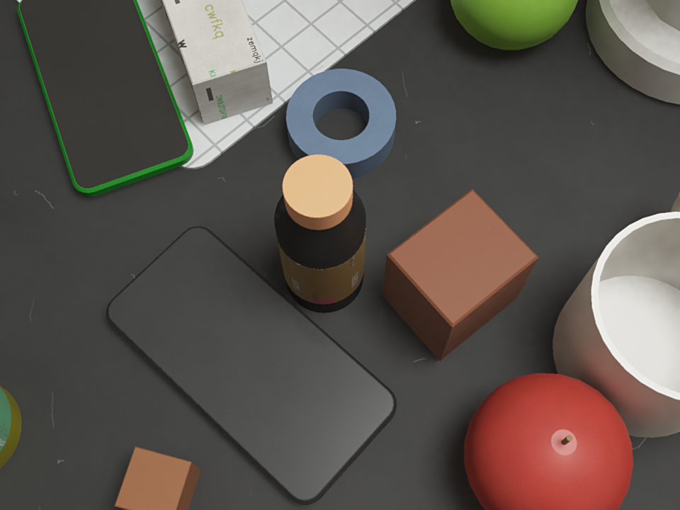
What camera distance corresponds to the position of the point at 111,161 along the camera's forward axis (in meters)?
0.491

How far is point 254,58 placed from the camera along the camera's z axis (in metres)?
0.474

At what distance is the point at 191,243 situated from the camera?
0.475 meters

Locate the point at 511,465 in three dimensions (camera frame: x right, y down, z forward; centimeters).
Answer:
(7.4, 9.0, 37.4)

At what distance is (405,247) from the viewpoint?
1.361 feet

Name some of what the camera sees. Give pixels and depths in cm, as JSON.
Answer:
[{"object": "phone", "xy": [253, 363], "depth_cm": 44.9}]

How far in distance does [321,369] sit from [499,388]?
0.094 metres

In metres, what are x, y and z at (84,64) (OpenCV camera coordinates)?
(-0.151, -0.113, 0.516)

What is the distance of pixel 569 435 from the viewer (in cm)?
36.2

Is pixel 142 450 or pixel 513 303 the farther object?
pixel 513 303

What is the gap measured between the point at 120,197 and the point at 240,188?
6.8 centimetres

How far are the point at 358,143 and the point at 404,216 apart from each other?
4.8 cm

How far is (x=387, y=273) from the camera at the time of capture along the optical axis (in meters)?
0.435

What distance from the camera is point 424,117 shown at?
51.2 cm

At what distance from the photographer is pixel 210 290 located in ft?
1.523

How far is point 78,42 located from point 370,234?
8.33 inches

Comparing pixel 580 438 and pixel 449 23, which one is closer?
pixel 580 438

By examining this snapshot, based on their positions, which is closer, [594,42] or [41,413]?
[41,413]
